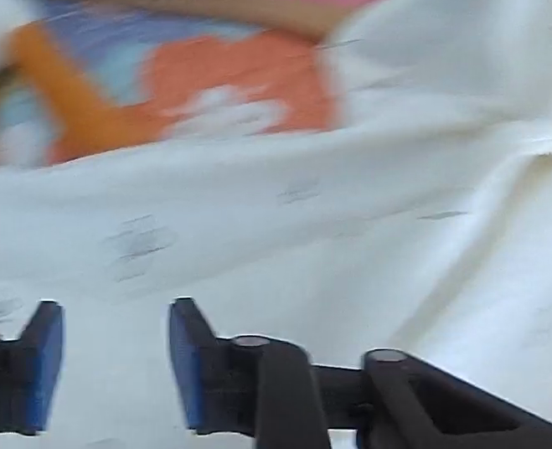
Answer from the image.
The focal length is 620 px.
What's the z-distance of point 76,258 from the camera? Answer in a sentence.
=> The distance between the lens and point 76,258 is 27 centimetres.
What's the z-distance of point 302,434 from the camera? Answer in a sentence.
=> The distance between the lens and point 302,434 is 8 centimetres.
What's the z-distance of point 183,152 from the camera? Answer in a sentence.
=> The distance between the lens and point 183,152 is 27 centimetres.
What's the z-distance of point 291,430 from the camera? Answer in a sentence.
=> The distance between the lens and point 291,430 is 8 centimetres.
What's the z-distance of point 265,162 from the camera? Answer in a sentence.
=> The distance between the lens and point 265,162 is 26 centimetres.
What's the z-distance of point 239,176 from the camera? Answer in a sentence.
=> The distance between the lens and point 239,176 is 26 centimetres.
